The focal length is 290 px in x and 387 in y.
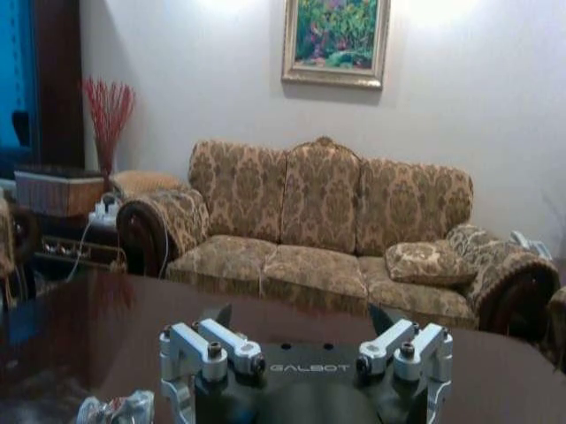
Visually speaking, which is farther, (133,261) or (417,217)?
(417,217)

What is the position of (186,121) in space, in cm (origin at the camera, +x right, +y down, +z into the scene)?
(-86.7, -60.6, 247.8)

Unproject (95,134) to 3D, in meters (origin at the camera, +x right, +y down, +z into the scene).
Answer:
(-1.575, -0.495, 2.355)

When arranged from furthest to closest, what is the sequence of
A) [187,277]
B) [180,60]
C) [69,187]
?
[180,60] → [69,187] → [187,277]

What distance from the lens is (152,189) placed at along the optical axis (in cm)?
206.7

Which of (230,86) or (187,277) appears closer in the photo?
(187,277)

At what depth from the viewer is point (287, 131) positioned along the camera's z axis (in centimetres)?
237.7

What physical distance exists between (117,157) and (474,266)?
2.811 meters

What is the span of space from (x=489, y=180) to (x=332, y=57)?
141.2 cm

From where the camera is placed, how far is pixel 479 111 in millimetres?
2164

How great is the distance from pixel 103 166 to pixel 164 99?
67.0 cm

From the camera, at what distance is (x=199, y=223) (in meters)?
2.010

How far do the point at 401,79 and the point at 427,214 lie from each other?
32.75 inches

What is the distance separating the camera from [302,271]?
1542 mm

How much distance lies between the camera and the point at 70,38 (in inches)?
94.46

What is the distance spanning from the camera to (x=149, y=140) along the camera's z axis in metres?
2.536

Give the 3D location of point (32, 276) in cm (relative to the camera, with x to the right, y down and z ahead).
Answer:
(-177.1, 32.4, 198.0)

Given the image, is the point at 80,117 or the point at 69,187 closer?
the point at 69,187

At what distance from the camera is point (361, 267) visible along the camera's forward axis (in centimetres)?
182.1

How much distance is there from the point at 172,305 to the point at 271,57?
1.808m

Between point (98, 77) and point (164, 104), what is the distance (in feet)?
2.127

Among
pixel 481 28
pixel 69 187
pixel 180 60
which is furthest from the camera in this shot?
pixel 180 60

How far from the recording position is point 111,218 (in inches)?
70.65
